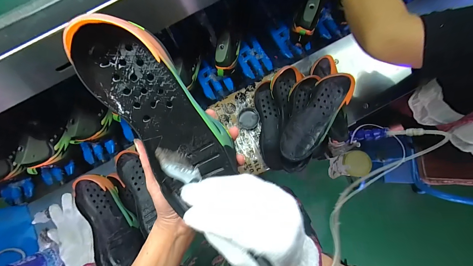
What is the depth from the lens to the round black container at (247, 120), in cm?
59.9
